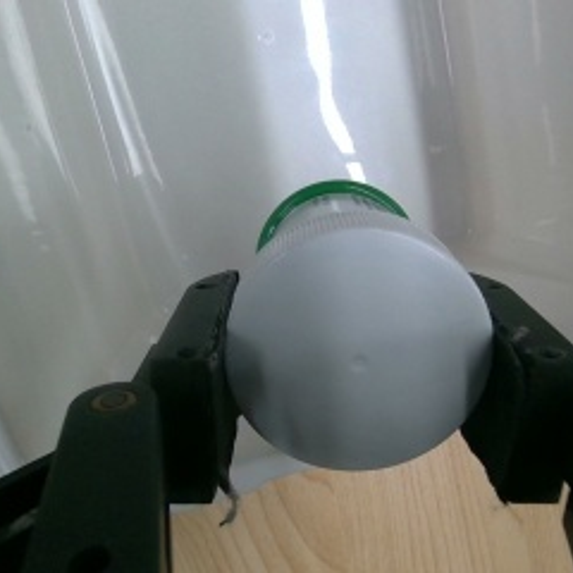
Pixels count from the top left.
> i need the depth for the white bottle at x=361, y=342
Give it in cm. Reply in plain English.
The white bottle at x=361, y=342 sits 8.1 centimeters from the camera.
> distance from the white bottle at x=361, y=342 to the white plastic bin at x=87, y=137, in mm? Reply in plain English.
The distance separating the white bottle at x=361, y=342 and the white plastic bin at x=87, y=137 is roughly 177 millimeters.
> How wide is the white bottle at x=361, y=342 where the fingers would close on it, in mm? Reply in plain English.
The physical width of the white bottle at x=361, y=342 comes out to 42 millimeters.
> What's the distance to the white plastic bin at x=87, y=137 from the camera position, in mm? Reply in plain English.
The white plastic bin at x=87, y=137 lies at roughly 212 millimeters from the camera.
